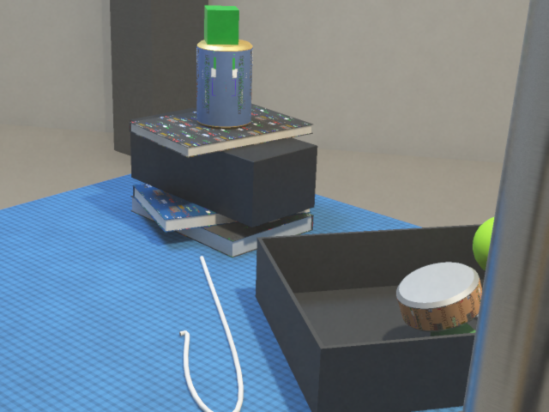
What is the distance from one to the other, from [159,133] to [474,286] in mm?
479

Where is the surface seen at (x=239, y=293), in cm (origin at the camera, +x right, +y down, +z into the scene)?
(-4.1, 10.3, 104.6)

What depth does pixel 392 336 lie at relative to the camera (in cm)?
95.4

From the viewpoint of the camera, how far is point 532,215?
435mm

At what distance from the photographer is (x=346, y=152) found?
4.038 m

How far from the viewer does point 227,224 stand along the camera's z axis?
46.88 inches

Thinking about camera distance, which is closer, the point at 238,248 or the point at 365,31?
the point at 238,248

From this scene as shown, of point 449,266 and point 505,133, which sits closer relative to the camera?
point 449,266

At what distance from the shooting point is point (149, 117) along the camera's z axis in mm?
1289

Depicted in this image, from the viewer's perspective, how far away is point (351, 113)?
3.999m

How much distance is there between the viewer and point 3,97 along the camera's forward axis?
424.0 centimetres

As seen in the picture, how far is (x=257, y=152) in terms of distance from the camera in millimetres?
1142

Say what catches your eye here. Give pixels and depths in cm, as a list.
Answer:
- can (224, 85): 116.4 cm

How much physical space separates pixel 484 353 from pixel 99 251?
75.8 centimetres

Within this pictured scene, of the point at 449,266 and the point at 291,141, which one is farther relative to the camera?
the point at 291,141

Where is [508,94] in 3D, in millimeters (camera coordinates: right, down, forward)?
(1014, -482, 3861)

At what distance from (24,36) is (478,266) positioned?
344.7 centimetres

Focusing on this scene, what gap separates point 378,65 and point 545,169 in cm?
354.7
